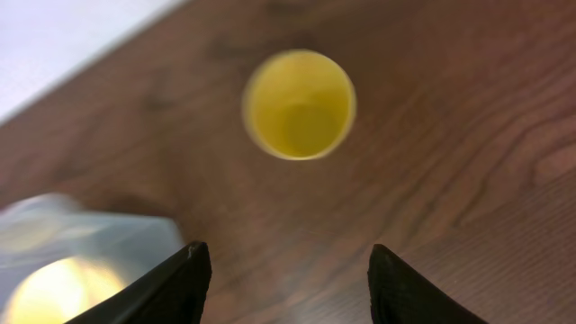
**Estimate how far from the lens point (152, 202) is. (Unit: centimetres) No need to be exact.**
Roughly 31 cm.

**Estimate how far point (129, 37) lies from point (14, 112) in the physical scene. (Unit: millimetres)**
My estimate is 172 mm.

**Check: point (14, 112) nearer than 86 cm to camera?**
Yes

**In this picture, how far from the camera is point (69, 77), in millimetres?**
That's 348 mm.

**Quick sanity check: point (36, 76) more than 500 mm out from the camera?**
No

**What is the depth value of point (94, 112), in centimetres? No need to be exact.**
Point (94, 112) sits about 34 cm away.

